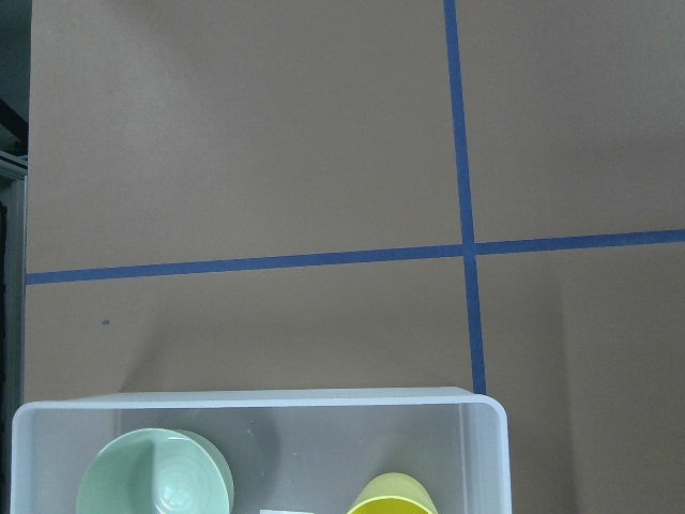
nearest pick (point <425, 407>, point <55, 159>): point <425, 407>
point <667, 86> depth value: 16 inches
estimated depth of point <154, 76>: 18 inches
